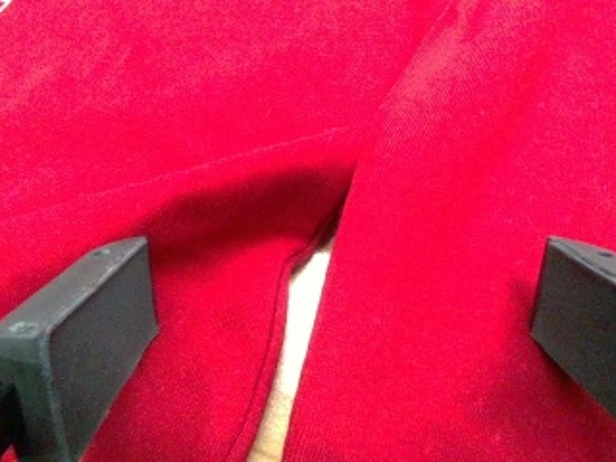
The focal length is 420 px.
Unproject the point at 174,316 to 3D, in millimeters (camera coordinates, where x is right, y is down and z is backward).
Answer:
(-29, 19, -92)

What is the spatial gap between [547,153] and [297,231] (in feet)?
0.22

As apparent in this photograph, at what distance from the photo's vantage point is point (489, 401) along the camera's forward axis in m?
0.08

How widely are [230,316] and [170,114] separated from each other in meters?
0.07

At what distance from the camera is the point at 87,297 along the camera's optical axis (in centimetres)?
6.4

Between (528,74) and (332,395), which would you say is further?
(528,74)

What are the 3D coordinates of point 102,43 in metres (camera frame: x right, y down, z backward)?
(-0.069, -0.063, -0.139)

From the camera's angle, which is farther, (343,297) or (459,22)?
(459,22)

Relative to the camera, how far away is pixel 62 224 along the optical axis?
89 mm

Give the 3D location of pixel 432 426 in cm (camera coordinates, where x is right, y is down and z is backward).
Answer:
(2.4, 3.8, -8.2)

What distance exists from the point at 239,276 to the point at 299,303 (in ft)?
0.05

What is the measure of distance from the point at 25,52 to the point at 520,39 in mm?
156

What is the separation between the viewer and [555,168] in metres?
0.10

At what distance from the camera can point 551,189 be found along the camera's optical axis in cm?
10.3

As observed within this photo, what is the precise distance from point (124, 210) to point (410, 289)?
65 mm

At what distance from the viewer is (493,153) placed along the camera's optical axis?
106 millimetres

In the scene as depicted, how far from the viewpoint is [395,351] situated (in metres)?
0.09

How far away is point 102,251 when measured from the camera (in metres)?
0.08

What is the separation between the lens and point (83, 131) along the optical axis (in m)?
0.12

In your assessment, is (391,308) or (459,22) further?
(459,22)

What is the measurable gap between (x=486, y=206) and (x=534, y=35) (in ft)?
0.19
